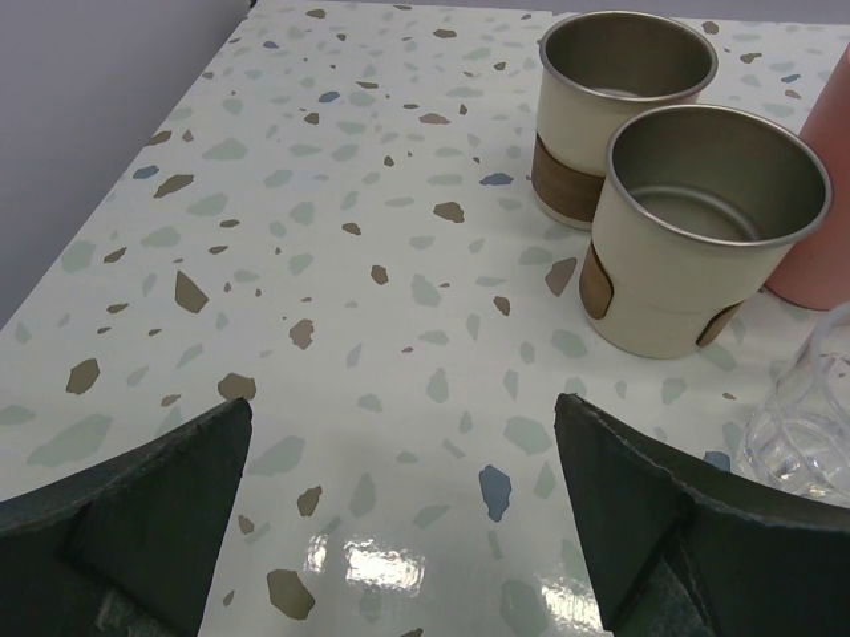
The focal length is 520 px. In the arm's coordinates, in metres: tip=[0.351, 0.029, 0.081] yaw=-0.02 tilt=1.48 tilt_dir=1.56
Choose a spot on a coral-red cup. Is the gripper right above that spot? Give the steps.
Coral-red cup: at (813, 278)
Spot straight below the gripper: (422, 490)
Error right in the image: about 0.176 m
Error up in the image: about 0.085 m
Image right, in the arm's axes = (cos(yaw), sin(yaw)) = (cos(-0.02), sin(-0.02)) = (1.000, -0.020)
Image up, in the arm's axes = (-sin(yaw), cos(yaw)) = (0.020, 1.000)
Move = error right * image right + error up * image up = 0.176 * (1.000, -0.020) + 0.085 * (0.020, 1.000) = (0.178, 0.081) m
New position = tip + move = (0.351, 0.029) + (0.178, 0.081) = (0.529, 0.110) m
Length of the move = sqrt(0.178^2 + 0.081^2) = 0.196 m
Lined up (within 0.02 m)? 0.196 >= 0.02, so no
